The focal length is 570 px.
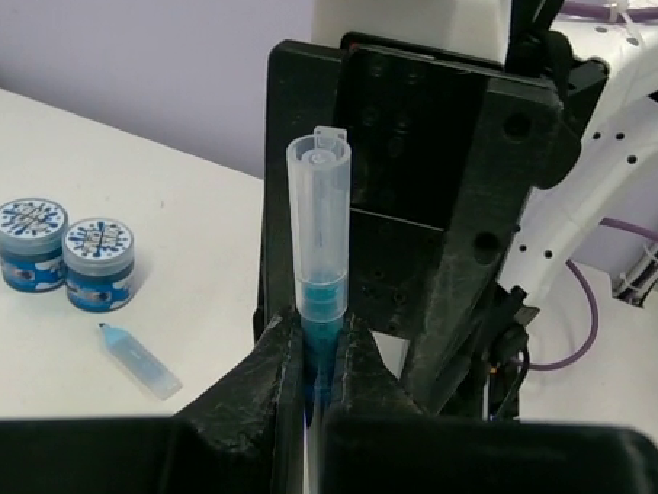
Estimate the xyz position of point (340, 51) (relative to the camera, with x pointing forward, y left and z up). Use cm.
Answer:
(15.7, -0.3, 5.3)

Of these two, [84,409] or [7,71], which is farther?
[7,71]

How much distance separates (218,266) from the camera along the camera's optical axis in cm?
65.5

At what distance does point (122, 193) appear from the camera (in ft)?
2.339

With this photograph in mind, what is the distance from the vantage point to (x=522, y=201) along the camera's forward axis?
0.155 m

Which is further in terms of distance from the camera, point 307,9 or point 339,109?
point 307,9

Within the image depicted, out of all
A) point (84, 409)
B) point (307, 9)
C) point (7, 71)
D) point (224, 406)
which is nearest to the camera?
point (224, 406)

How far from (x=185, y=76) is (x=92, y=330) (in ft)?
1.313

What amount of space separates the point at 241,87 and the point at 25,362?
44.9cm

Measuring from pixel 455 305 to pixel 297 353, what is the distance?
0.067 meters

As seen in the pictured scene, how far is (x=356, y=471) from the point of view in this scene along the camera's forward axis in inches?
1.29

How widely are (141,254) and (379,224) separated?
51.7cm

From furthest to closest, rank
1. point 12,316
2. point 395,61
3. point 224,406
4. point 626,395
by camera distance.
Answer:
point 626,395 → point 12,316 → point 395,61 → point 224,406

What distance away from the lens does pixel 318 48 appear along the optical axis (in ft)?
0.515

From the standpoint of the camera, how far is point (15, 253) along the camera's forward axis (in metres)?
0.533

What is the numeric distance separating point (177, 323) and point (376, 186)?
0.452m

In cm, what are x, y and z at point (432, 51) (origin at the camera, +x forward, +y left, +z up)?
(16.2, -2.9, 5.5)

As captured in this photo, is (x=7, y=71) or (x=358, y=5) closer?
(x=358, y=5)

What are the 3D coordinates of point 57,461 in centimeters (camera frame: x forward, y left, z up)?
(3.3, 1.6, -1.2)

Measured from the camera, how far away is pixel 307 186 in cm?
10.5

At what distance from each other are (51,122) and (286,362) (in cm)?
80.4

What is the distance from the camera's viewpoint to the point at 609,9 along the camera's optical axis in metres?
0.334

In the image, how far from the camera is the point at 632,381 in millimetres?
671
